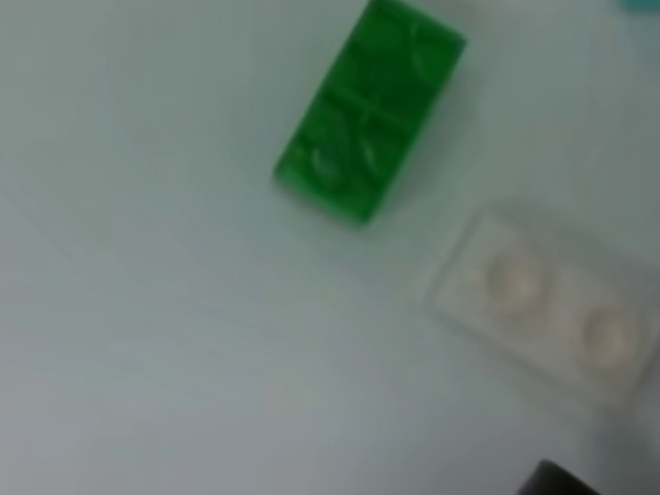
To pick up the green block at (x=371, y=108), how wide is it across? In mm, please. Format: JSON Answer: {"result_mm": 16}
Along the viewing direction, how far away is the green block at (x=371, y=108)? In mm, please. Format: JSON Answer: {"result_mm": 215}
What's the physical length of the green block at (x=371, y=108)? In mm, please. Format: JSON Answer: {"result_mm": 32}
